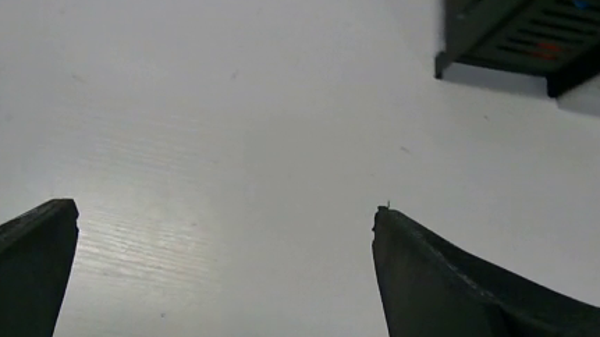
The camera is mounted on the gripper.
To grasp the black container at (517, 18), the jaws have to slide right.
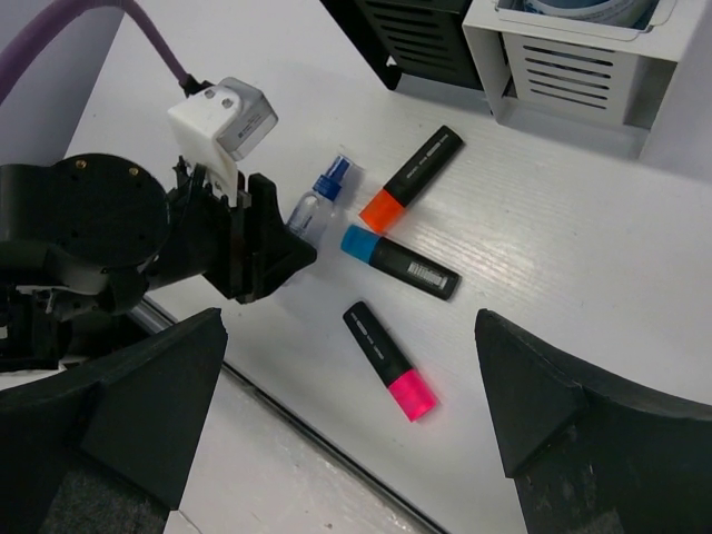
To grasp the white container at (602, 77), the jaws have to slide right.
